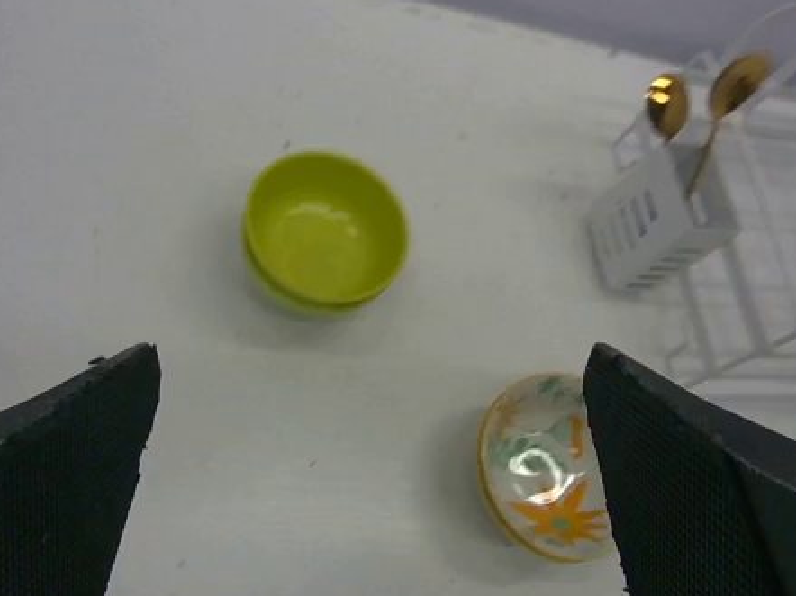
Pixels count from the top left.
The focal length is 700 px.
In the left-right direction, the lime-green bowl located at (325, 222) is displaced from the claw by 5cm left.
The along-axis distance from the fingertips to the lime-green bowl located at (325, 222) works out to 29cm.
